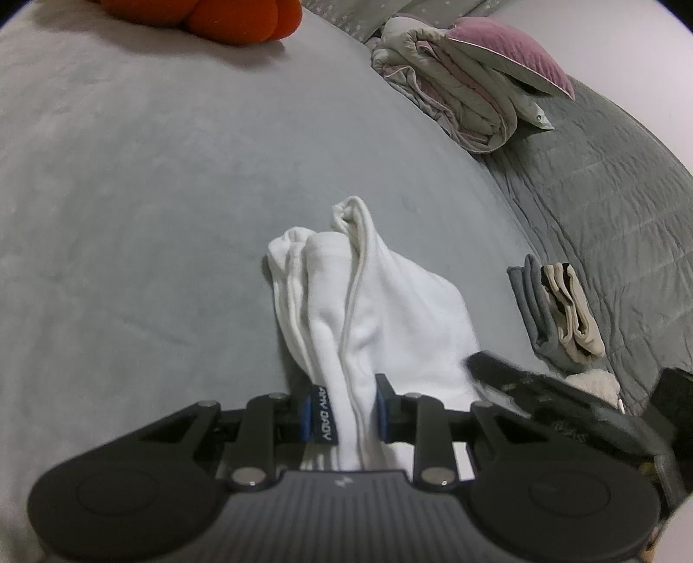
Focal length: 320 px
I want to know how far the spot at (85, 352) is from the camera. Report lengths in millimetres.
96
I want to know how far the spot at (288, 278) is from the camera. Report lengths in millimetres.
162
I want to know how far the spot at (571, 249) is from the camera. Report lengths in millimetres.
738
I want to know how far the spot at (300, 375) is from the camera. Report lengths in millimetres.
161
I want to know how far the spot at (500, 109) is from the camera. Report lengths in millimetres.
840
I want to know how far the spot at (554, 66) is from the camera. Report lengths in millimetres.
595
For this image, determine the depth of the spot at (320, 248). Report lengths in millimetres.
159
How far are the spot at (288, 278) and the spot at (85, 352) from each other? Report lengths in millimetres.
104
